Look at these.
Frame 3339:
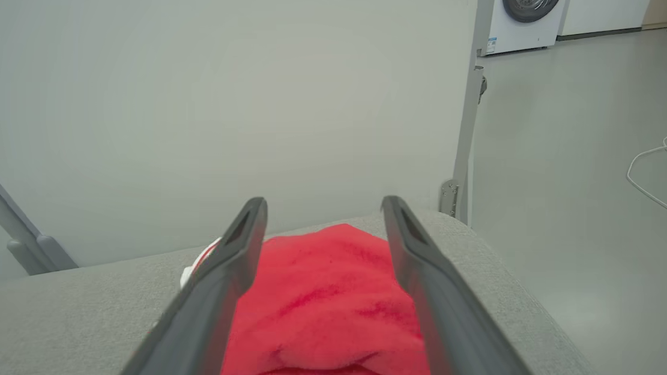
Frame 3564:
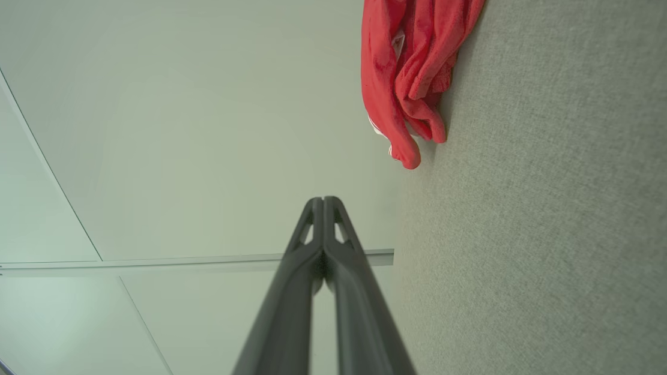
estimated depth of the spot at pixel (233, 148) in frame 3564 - 28.4 in.
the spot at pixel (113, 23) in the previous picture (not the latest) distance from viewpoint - 15.8 in.
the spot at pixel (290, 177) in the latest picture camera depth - 30.7 in.
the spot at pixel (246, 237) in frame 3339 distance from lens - 3.5 in.
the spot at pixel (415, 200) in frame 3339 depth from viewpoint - 26.1 in.
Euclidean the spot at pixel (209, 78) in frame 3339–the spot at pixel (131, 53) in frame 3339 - 4.8 in.
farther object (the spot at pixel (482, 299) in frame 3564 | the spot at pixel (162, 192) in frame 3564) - The spot at pixel (162, 192) in frame 3564.
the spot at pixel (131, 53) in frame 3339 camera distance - 16.8 in.
